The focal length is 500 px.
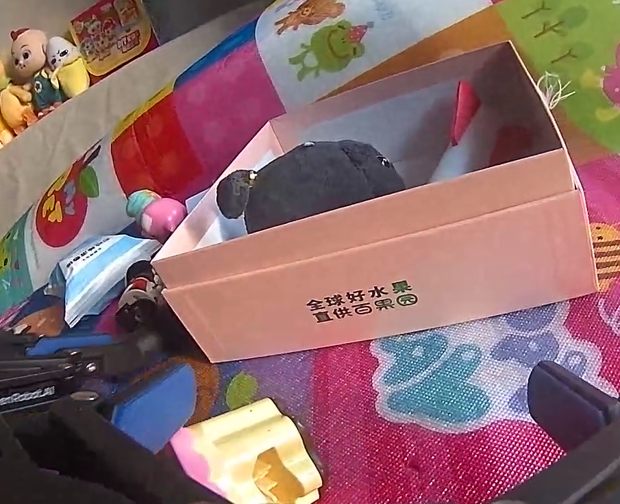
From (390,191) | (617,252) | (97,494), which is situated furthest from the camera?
(390,191)

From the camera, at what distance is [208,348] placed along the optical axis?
265 mm

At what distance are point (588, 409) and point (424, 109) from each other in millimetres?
302

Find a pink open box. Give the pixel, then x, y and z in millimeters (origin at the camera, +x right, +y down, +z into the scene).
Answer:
(381, 259), at (29, 3, 205)

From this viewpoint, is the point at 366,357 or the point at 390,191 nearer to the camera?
the point at 366,357

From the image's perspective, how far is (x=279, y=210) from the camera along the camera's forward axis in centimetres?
25.2

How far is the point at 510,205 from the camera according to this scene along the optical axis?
0.180 m

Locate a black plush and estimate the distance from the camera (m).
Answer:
(319, 185), 0.260 m

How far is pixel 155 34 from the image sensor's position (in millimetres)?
1248

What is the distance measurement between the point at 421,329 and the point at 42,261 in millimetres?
524

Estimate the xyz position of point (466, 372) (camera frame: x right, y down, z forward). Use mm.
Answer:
(61, 48, 192)

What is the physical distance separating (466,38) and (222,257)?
0.284 metres

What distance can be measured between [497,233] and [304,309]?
0.093 metres

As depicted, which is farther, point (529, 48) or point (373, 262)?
point (529, 48)

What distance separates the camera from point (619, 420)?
75mm

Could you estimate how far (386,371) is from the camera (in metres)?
0.213

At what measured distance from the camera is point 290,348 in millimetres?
250

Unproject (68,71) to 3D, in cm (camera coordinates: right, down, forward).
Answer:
(-71.1, -51.2, 129.9)

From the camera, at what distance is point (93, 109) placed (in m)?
1.177
